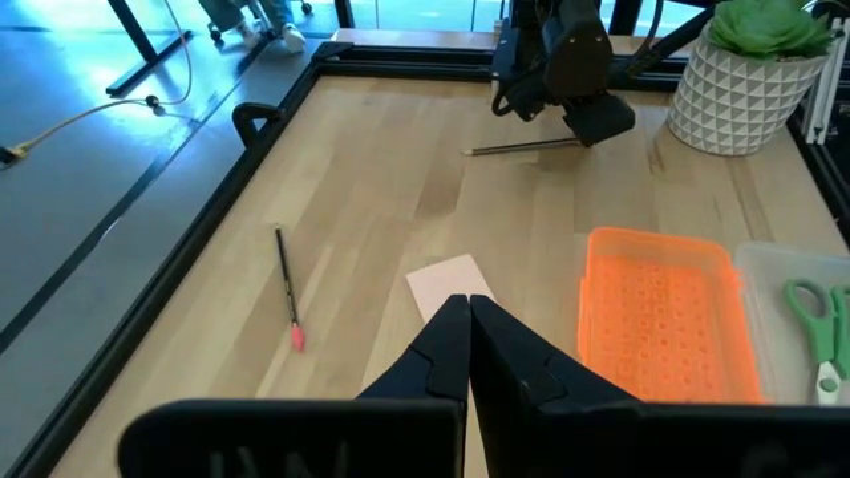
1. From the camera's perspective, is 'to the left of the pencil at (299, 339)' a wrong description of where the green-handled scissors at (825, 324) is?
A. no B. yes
B.
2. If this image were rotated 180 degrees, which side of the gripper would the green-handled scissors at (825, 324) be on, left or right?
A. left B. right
A.
